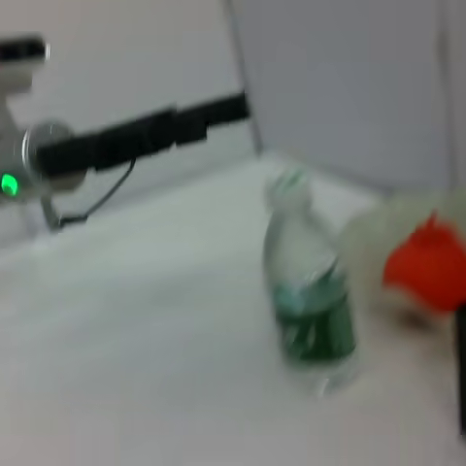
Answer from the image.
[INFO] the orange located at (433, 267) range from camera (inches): 19.3
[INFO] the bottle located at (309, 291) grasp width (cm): 5.9
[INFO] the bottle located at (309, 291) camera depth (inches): 16.8
